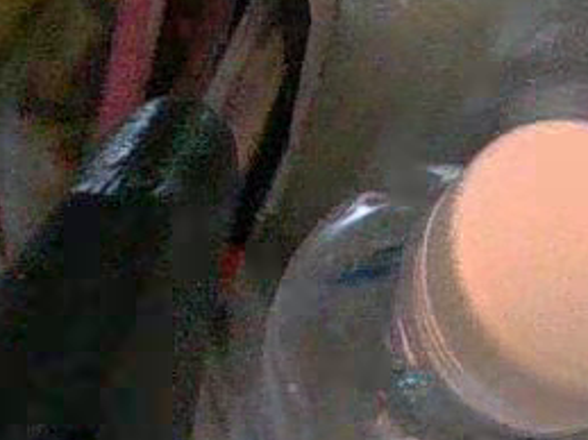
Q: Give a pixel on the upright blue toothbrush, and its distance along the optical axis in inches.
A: upright blue toothbrush not visible
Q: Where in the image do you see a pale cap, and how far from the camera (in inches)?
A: (568, 271), 3 in
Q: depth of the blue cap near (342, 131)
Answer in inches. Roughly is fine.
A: blue cap not found
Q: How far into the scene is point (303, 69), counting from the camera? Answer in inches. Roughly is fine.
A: 12 in
